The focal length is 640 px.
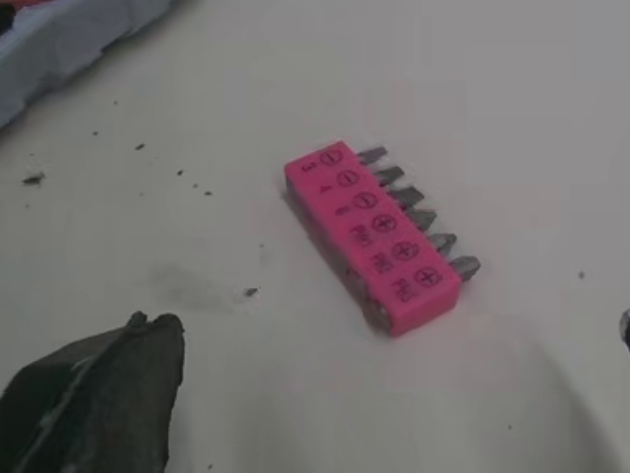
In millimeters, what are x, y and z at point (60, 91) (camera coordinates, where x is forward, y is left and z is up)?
(193, 74, 42)

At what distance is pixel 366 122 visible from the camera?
0.18 meters

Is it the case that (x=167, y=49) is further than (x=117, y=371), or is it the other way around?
(x=167, y=49)

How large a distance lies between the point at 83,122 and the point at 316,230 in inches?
3.18

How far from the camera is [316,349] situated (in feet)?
0.44

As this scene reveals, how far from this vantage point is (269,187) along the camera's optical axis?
0.16 metres

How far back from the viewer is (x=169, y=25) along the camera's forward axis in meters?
0.21

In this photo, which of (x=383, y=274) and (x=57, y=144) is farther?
(x=57, y=144)

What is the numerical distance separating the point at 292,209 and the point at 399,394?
5.6cm

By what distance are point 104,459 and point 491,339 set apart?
86mm

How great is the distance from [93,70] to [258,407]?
0.12 m

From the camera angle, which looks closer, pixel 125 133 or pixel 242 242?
pixel 242 242

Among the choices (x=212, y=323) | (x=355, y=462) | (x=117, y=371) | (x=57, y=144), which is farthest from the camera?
(x=57, y=144)

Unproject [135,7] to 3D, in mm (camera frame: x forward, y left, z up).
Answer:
(189, 51, 66)

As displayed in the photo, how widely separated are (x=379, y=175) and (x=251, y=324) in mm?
49

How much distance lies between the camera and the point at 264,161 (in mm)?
170

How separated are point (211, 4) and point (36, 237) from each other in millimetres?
104

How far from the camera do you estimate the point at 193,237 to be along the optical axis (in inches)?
6.11

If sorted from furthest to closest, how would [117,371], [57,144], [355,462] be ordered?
1. [57,144]
2. [355,462]
3. [117,371]

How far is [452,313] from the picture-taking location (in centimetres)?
13.7

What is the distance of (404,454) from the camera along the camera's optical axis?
0.12 m

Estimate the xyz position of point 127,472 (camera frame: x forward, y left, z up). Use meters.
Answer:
(0.075, 0.022, -0.028)

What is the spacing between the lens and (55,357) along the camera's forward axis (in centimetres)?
7.5
